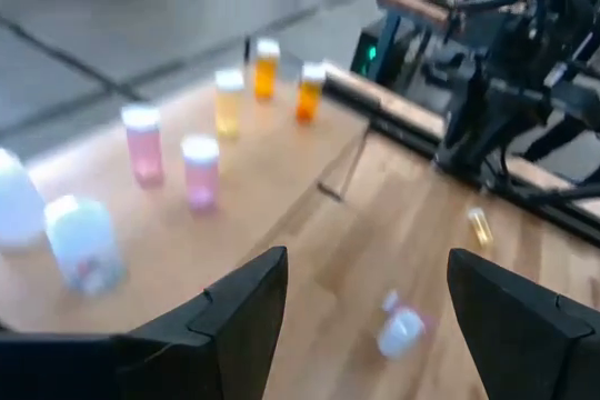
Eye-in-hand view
If someone wrongly assumed the white bottle at pixel column 79, row 223 and the white cap at pixel column 227, row 77 were equally far from the camera, would they overestimate or underestimate how big the white bottle at pixel column 79, row 223 is compared with the white cap at pixel column 227, row 77?
Options: overestimate | underestimate
overestimate
Would a camera move just long enough to touch the white bottle at pixel column 79, row 223 be too short to touch the white cap at pixel column 227, row 77?
Options: yes | no
yes
Passing an item from the spot of the white bottle at pixel column 79, row 223 to the spot of the white cap at pixel column 227, row 77, which image direction does it move: left or right?
Options: left | right
right
If I'm looking into the lens and want the white cap at pixel column 227, row 77 moved next to the white bottle at pixel column 79, row 223, do I move it to my right or left?
Options: right | left
right
When handing tools across in bottom-to-top image order, which of the pink bottle at pixel column 138, row 115 or the white bottle at pixel column 79, row 223 passes over last?
Options: the white bottle | the pink bottle
the pink bottle
Scrolling through this picture from its upper end, which of the white bottle at pixel column 79, row 223 or the white cap at pixel column 227, row 77 do you come across first?
Options: the white cap | the white bottle
the white cap
